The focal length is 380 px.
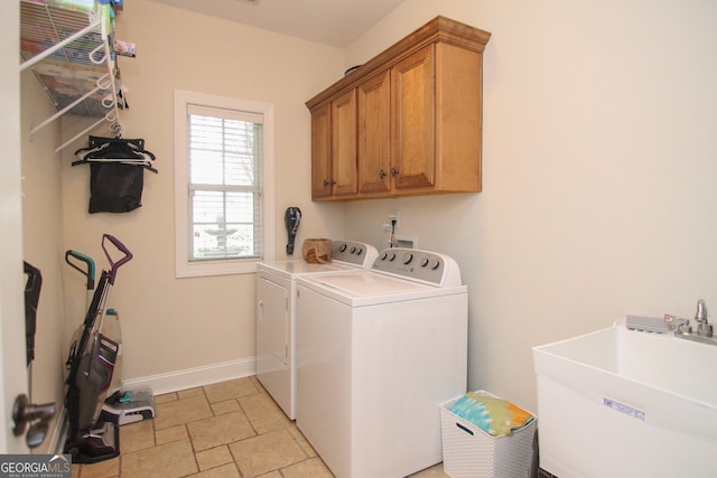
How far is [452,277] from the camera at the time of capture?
200 centimetres

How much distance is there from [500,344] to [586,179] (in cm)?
94

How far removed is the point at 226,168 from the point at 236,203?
0.29 meters

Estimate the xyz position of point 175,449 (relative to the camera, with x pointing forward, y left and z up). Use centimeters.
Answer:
(211, 102, -118)

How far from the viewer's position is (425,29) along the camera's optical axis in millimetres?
1923

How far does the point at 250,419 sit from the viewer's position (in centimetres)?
242

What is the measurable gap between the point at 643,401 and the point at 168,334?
2881 mm

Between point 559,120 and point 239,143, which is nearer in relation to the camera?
point 559,120

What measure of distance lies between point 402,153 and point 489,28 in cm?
80

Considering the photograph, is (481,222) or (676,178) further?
(481,222)

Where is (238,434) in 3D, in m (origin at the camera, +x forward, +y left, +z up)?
(2.25, 0.72, -1.17)

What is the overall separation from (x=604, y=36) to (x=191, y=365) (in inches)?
127

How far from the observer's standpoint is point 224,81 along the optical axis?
2963 mm

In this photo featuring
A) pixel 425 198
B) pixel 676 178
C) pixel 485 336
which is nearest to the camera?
pixel 676 178

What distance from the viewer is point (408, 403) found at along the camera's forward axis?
72.1 inches

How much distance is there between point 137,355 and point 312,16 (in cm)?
286

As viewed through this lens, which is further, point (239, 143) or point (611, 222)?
point (239, 143)

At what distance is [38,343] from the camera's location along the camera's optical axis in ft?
5.71

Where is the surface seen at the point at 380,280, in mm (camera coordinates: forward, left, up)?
(2211, -128, -243)

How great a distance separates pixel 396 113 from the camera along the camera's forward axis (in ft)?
7.23

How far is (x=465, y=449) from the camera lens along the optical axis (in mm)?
1760

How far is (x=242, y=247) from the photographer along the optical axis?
10.3 feet

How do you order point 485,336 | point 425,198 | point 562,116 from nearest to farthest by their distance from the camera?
point 562,116, point 485,336, point 425,198
